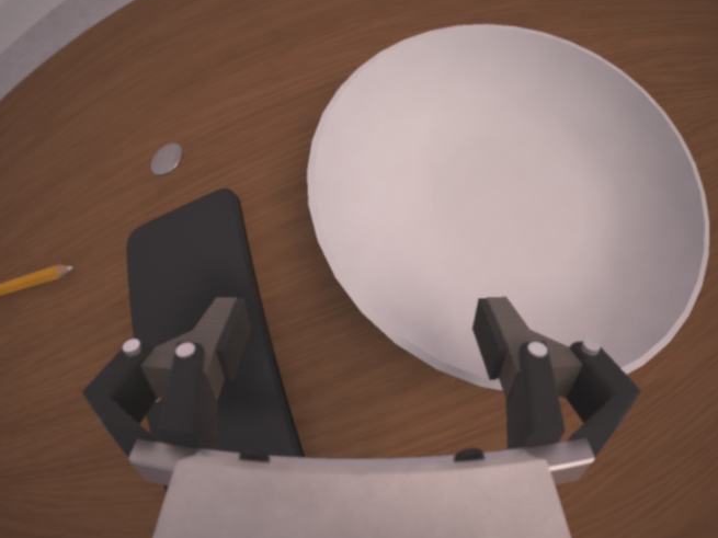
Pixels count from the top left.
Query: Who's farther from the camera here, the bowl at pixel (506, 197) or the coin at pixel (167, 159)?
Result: That's the coin.
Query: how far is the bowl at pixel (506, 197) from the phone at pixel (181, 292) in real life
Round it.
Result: It comes to 17 cm.
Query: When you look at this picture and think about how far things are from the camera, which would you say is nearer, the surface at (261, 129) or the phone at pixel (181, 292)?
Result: The phone at pixel (181, 292) is in front.
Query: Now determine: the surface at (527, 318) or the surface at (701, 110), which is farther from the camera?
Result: I think the surface at (701, 110).
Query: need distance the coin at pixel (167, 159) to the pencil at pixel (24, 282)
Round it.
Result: Straight line: 14 cm.
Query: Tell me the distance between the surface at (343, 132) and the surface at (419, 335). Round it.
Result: I'd say 10 cm.
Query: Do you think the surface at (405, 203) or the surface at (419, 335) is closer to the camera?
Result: It looks like the surface at (419, 335) is nearer.
